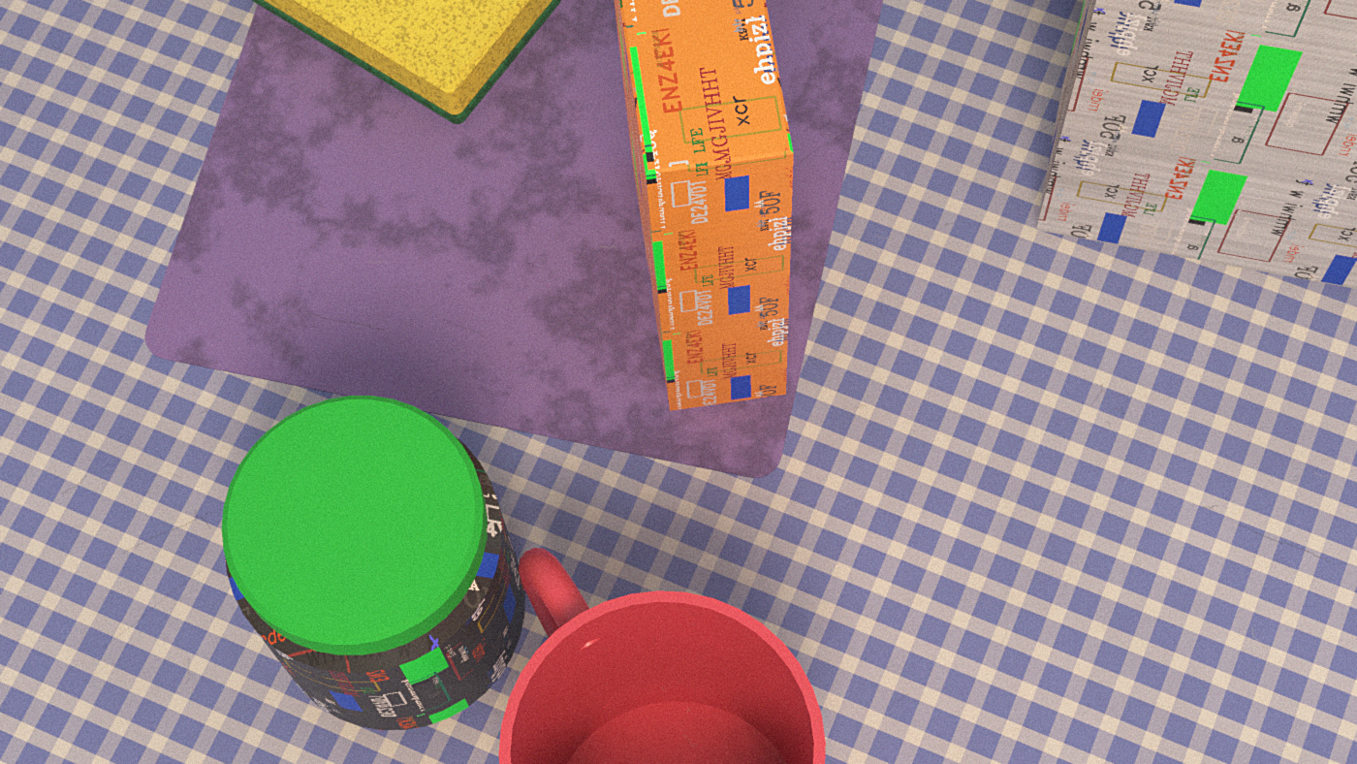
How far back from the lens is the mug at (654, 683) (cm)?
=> About 66.6 cm.
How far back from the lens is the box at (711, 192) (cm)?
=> About 58.8 cm.
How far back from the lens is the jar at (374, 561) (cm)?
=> About 61.3 cm.
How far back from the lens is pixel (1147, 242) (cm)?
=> About 74.0 cm.
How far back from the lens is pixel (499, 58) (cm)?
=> About 76.8 cm.
